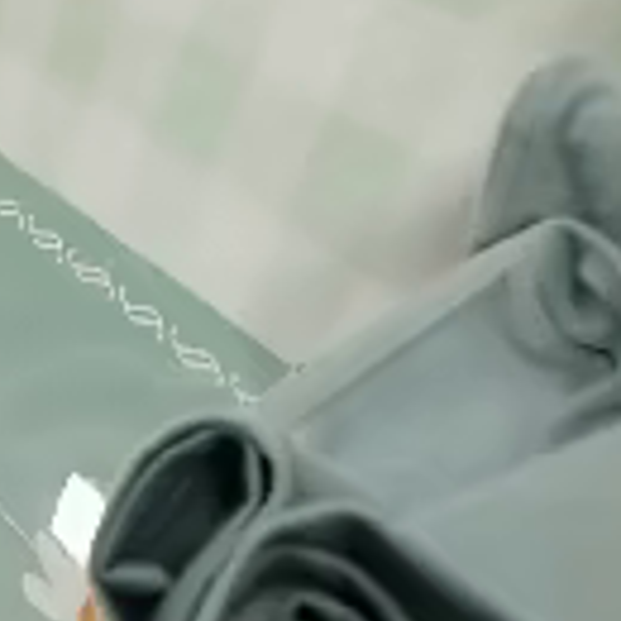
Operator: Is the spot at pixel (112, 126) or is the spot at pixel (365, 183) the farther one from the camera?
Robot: The spot at pixel (112, 126)
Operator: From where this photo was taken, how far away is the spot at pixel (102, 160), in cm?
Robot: Roughly 44.1 cm
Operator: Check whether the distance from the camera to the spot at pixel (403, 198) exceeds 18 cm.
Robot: Yes
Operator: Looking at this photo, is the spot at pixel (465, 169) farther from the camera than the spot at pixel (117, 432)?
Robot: No
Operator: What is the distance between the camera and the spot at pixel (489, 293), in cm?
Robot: Roughly 30.1 cm
